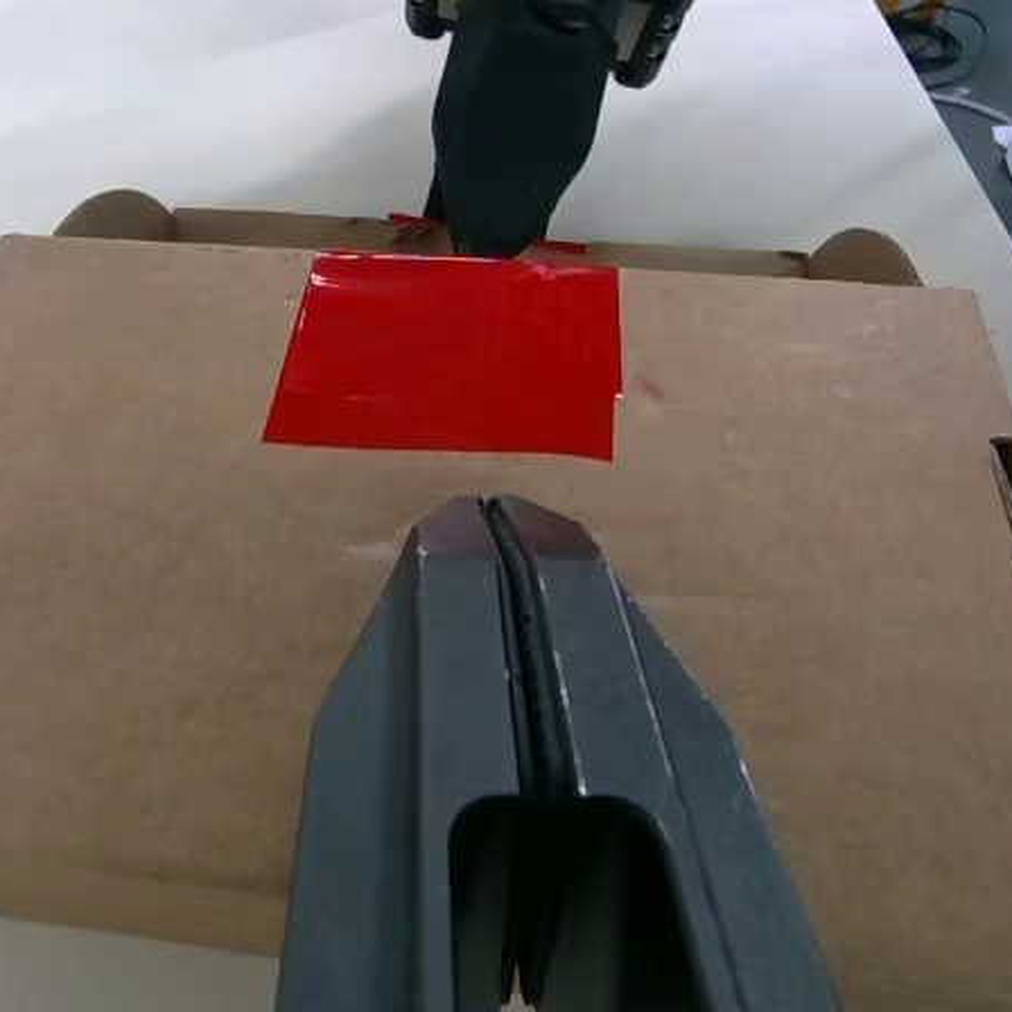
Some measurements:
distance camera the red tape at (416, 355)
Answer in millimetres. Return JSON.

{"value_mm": 120}

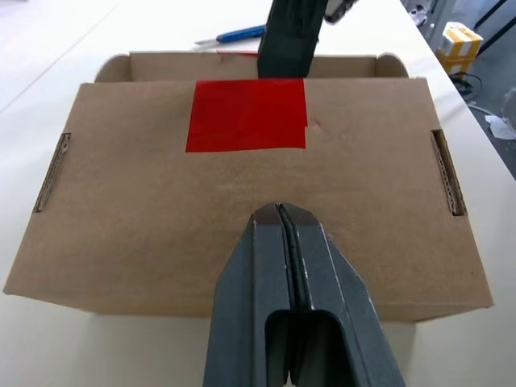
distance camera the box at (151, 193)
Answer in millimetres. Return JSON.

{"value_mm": 114}

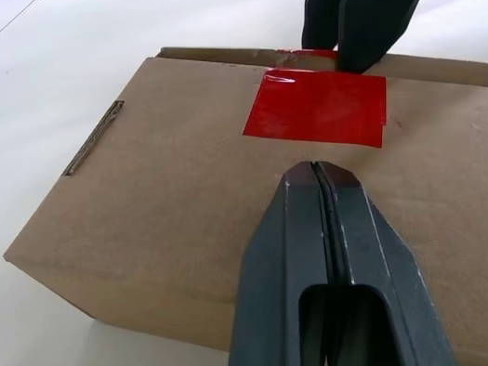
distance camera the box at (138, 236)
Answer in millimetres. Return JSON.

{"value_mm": 94}

